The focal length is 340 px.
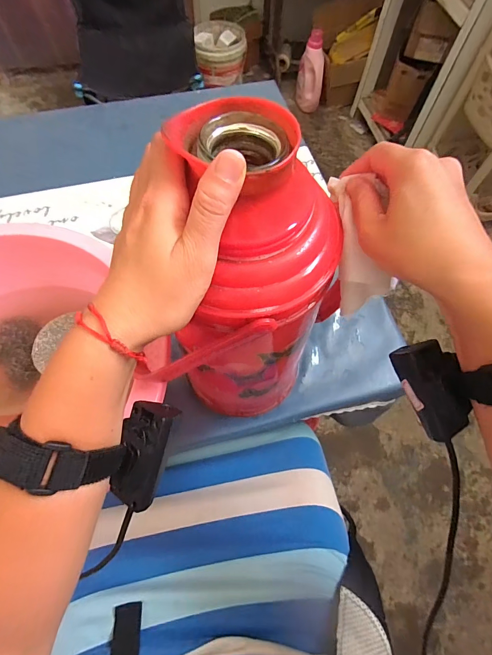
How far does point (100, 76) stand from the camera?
133.4cm

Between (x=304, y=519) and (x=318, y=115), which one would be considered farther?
(x=318, y=115)

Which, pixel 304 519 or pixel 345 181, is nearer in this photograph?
pixel 345 181

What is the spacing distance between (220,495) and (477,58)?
4.367 feet

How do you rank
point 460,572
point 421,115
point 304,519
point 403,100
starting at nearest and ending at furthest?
point 304,519 < point 460,572 < point 421,115 < point 403,100

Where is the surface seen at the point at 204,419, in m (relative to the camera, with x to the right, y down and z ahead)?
(-0.060, 0.133, 0.495)

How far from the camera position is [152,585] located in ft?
1.381

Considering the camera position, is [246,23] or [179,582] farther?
[246,23]

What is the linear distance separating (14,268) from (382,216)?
499 mm

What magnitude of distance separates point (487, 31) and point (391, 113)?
0.489m

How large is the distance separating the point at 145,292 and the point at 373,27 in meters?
1.766

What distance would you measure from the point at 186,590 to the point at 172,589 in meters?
0.017

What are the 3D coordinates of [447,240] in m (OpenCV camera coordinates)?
(0.120, -0.052, 0.204)

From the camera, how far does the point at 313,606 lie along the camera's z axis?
1.288 ft

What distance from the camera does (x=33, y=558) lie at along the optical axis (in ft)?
0.580

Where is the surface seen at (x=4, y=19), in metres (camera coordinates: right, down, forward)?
(-1.058, -1.353, 1.508)

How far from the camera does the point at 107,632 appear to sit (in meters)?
0.398

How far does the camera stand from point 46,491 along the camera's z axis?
0.598 ft

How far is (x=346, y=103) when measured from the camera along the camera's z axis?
5.289 ft

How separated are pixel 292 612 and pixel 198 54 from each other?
187.6 centimetres

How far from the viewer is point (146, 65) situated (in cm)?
135.3

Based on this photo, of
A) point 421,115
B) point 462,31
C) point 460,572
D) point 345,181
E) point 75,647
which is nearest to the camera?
point 345,181

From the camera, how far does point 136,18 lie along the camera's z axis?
1.263 metres
